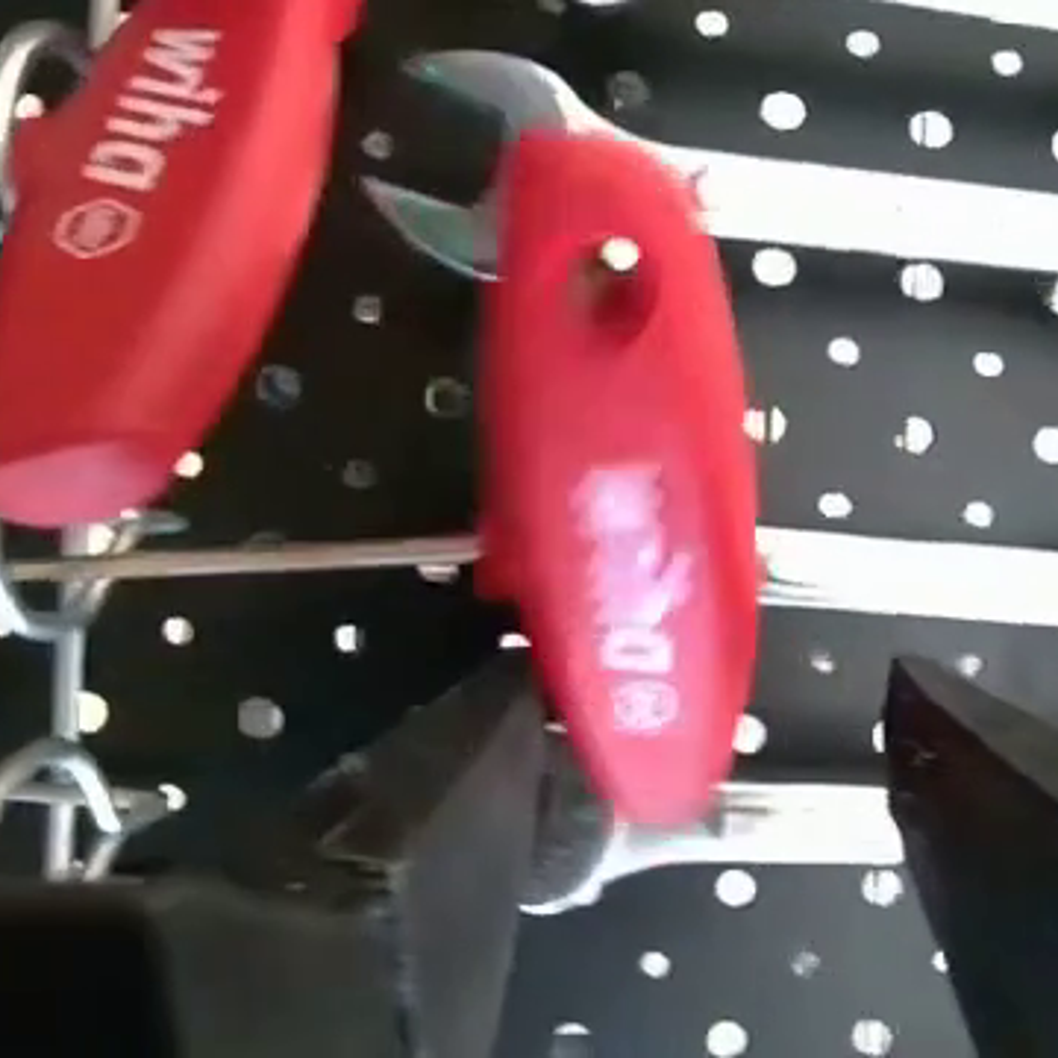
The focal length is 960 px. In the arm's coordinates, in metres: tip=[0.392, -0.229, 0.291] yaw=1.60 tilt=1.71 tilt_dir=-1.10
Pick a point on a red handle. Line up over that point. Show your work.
Red handle: at (659, 771)
Where the gripper would land: (684, 698)
Offset right in the image: about -0.001 m
Offset up in the image: about 0.008 m (measured in the arm's xy plane; from this camera angle, the point appears below the landing spot)
Image right, in the arm's axes = (cos(yaw), sin(yaw)) = (cos(1.60), sin(1.60)) = (-0.029, 1.000)
Image up, in the arm's axes = (-sin(yaw), cos(yaw)) = (-1.000, -0.029)
Move = offset right * image right + offset up * image up = -0.001 * (-0.029, 1.000) + 0.008 * (-1.000, -0.029) = (-0.008, -0.001) m
Goal = tip + move = (0.392, -0.229) + (-0.008, -0.001) = (0.384, -0.230) m
Distance to move = sqrt((-0.008)^2 + (-0.001)^2) = 0.008 m
Lined up before the move (within 0.02 m)? 0.008 < 0.02, so yes
